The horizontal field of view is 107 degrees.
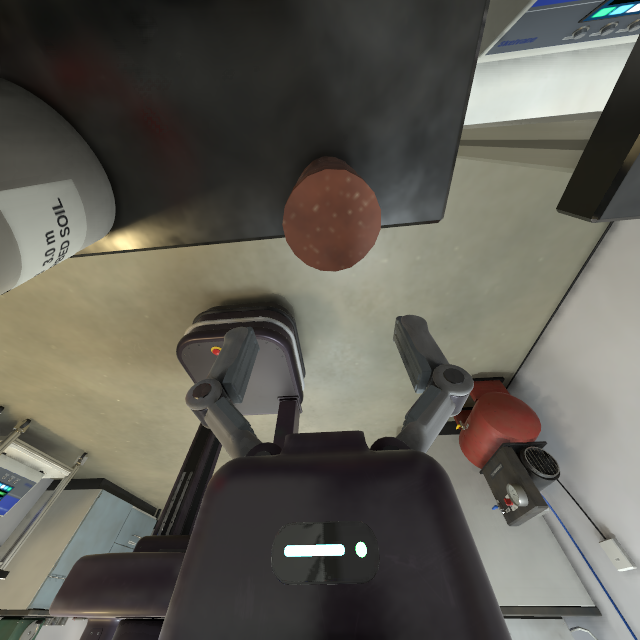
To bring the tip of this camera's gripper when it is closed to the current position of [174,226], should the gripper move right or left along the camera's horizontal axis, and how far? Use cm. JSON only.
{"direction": "left", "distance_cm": 10.3}

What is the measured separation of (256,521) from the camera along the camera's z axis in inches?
1.81

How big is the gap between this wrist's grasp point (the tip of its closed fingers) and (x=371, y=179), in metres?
0.10

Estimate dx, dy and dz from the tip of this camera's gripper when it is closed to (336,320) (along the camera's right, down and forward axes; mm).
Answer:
(80, -4, 1051)

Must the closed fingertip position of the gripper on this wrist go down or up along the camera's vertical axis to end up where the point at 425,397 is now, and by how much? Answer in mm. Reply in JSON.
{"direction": "down", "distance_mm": 20}

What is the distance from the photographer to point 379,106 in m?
0.12

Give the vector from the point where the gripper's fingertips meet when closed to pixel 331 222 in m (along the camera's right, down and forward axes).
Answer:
(0.002, -0.042, -0.033)

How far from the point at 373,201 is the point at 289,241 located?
0.111 feet

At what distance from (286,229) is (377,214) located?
34 mm

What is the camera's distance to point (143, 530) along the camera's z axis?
280.7 centimetres

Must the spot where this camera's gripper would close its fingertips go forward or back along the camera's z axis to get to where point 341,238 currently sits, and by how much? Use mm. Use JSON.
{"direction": "back", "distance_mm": 30}

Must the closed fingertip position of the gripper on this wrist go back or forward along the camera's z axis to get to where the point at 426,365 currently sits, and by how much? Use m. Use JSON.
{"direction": "back", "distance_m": 0.031}

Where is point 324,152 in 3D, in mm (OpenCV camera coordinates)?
(3, -97, 136)

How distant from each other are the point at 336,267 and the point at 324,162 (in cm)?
4.4

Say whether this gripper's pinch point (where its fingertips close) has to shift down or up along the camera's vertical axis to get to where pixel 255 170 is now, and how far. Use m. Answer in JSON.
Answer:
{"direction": "up", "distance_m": 0.096}

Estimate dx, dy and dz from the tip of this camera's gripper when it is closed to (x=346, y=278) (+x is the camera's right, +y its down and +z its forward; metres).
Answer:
(0.114, -0.189, 0.908)

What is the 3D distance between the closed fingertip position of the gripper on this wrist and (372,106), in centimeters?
12.2

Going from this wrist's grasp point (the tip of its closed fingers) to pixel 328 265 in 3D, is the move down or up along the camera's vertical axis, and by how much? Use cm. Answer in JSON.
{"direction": "up", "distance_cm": 2.9}

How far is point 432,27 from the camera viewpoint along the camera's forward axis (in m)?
0.11

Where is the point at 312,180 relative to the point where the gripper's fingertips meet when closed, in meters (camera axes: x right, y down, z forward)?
(-0.005, -0.053, -0.041)
